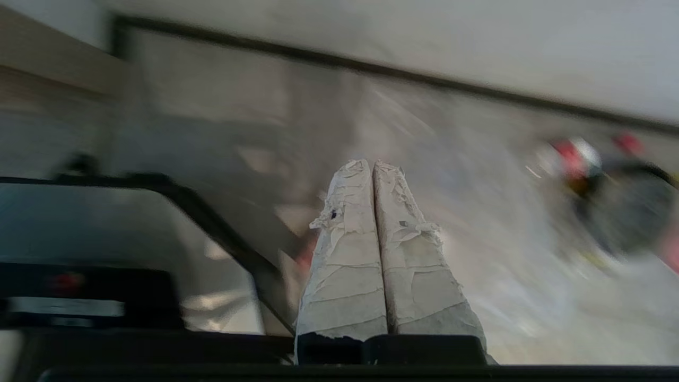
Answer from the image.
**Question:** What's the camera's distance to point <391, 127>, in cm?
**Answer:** The range from the camera to point <391, 127> is 64.6 cm.

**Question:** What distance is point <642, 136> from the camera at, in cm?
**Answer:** The range from the camera to point <642, 136> is 67.6 cm.

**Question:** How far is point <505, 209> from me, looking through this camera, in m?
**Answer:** Point <505, 209> is at a depth of 0.661 m.

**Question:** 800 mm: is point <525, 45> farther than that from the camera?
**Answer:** nope

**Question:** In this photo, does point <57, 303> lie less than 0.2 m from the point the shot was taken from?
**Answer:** nope

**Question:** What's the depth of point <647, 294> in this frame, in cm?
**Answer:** From the viewpoint of this photo, point <647, 294> is 67.7 cm away.

